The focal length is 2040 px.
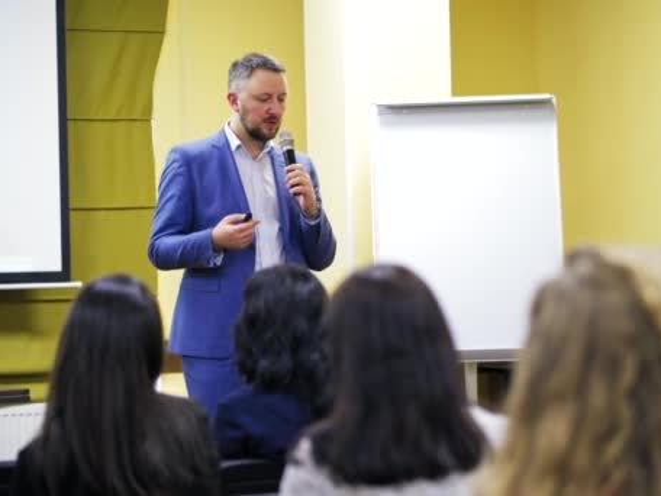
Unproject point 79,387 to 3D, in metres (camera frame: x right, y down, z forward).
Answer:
(-0.38, 0.21, 3.12)

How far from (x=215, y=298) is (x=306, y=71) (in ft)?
9.83

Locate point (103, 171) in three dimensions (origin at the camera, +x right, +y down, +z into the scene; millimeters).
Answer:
(-889, -298, 7991)

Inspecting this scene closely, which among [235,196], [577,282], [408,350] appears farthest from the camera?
[235,196]

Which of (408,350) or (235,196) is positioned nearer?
(408,350)

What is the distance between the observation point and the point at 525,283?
717cm

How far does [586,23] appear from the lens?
8998 mm

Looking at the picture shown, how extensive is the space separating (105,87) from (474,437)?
5575mm

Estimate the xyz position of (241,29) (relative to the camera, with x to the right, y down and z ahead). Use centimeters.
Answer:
(-40, -98, 913)

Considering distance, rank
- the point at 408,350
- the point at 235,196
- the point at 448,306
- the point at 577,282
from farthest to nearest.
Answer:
1. the point at 448,306
2. the point at 235,196
3. the point at 408,350
4. the point at 577,282

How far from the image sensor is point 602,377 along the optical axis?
1.72 m

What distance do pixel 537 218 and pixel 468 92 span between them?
2.70m

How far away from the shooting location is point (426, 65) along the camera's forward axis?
7.51 meters

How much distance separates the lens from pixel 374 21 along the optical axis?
7.44 m

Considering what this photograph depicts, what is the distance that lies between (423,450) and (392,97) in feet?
16.9

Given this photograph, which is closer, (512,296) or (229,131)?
(229,131)

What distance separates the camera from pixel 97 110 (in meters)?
7.96

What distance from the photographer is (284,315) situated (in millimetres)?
3925

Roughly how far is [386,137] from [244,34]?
7.04 ft

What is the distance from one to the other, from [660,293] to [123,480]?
5.00 ft

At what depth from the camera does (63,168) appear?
7.63 m

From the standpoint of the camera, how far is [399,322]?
96.0 inches
